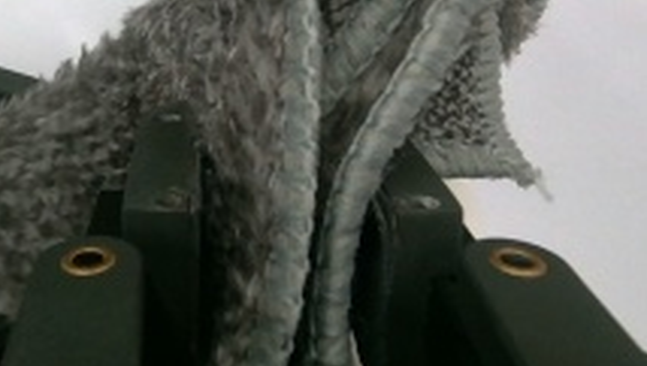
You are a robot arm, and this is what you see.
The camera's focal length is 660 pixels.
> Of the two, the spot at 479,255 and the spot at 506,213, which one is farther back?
The spot at 506,213
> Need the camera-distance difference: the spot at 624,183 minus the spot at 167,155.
125 millimetres
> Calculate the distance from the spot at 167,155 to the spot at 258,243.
18 millimetres
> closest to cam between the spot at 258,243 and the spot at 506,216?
The spot at 258,243
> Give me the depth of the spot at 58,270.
67 millimetres
